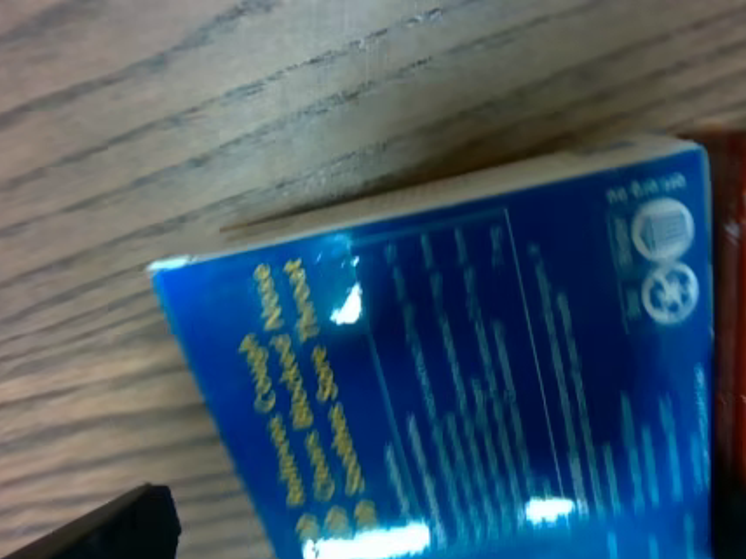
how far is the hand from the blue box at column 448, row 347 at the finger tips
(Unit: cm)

3.3 cm

